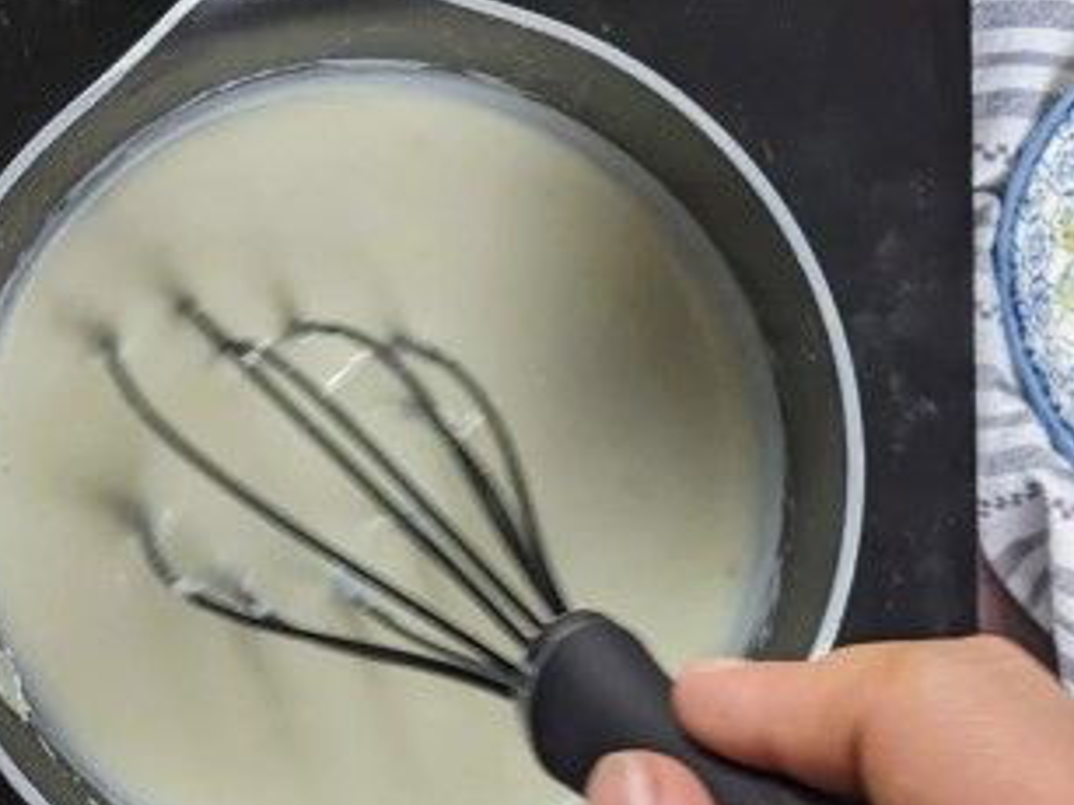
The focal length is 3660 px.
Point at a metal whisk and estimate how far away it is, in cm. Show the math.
Pixel: (397, 495)
Edge pixels: (110, 344), (540, 635)
Size in pixels = sqrt((540 - 110)^2 + (635 - 344)^2) = 519 px
True size ≈ 11.2 cm
Depth = focal length * true size / size in pixels = 3660 * 11.2 / 519 = 79.0 cm
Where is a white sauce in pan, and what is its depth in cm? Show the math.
Pixel: (383, 264)
Edge pixels: (89, 775), (613, 152)
Size in pixels = sqrt((613 - 89)^2 + (775 - 152)^2) = 814 px
True size ≈ 17.4 cm
Depth = focal length * true size / size in pixels = 3660 * 17.4 / 814 = 78.2 cm
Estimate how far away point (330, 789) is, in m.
0.782
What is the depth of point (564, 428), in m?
0.784
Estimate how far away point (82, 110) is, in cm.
75.0
